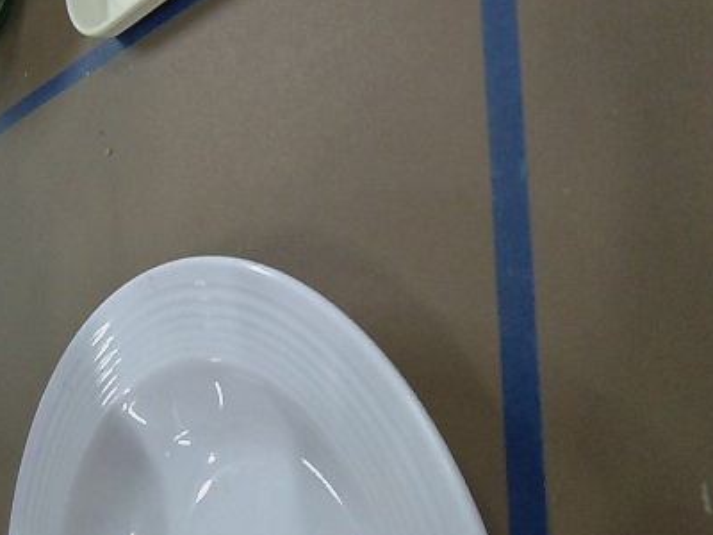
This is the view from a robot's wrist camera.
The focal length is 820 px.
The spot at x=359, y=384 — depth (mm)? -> 184
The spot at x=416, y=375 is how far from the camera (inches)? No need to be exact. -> 9
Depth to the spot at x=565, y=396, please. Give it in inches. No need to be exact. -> 7
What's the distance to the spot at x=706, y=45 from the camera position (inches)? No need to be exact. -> 7
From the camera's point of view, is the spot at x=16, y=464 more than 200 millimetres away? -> Yes.
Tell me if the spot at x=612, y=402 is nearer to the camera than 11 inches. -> Yes.
